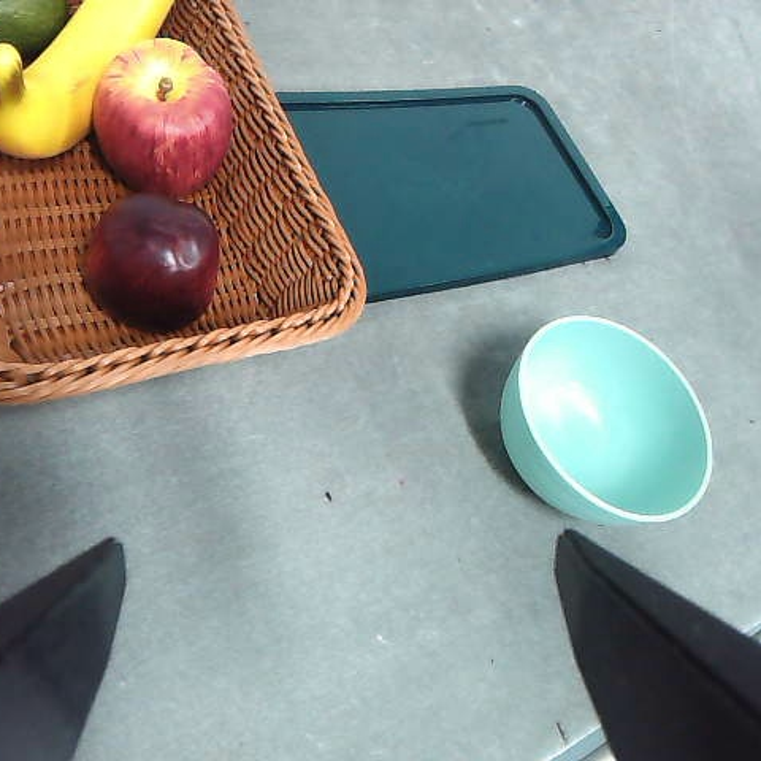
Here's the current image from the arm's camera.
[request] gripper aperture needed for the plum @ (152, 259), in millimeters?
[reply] 60 millimeters wide.
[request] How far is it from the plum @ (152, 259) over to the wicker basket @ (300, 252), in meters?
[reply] Around 0.085 meters, point to point.
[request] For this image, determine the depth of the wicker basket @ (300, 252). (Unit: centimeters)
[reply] 37.8 centimeters, roughly.
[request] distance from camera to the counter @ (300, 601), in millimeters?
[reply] Around 338 millimeters.
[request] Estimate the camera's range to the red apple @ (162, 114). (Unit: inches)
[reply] The camera is 13.8 inches from the red apple @ (162, 114).
